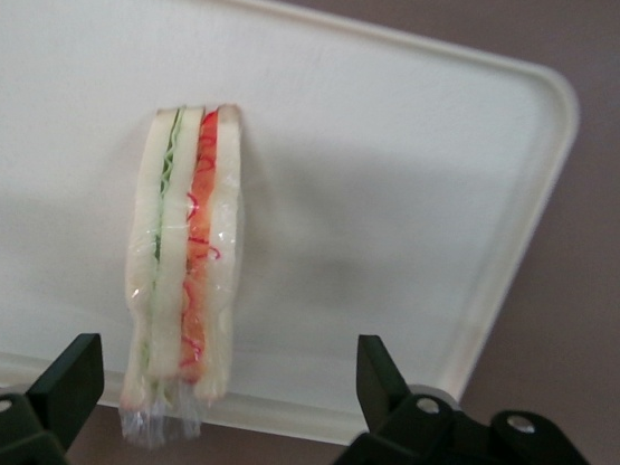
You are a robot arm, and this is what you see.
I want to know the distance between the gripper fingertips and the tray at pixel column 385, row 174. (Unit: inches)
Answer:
5.5 inches
